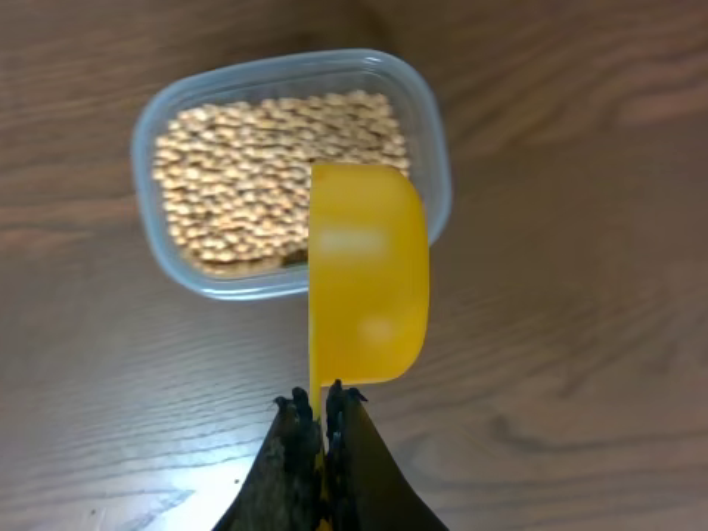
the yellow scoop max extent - 4.9 cm
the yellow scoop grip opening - 2.7 cm
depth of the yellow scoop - 10.2 cm
